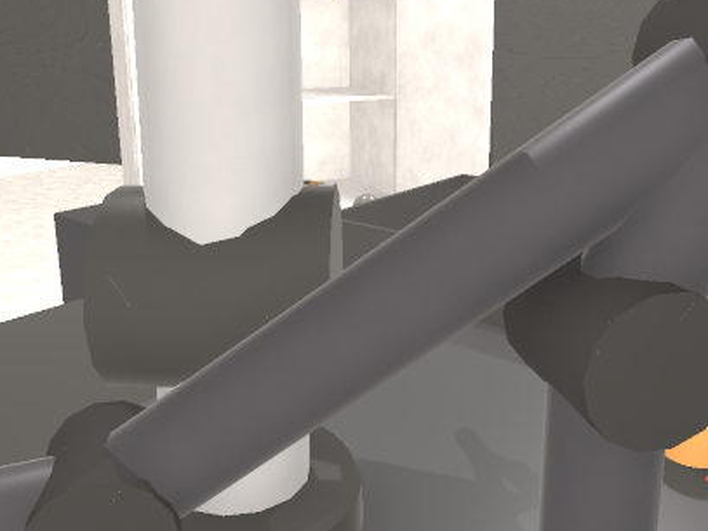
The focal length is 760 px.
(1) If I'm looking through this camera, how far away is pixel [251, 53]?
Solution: 33.8 cm
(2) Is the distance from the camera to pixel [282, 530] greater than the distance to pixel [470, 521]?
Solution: no
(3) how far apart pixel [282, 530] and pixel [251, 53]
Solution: 23.3 cm
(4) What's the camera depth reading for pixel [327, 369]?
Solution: 27.7 cm
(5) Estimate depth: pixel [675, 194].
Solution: 26.1 cm
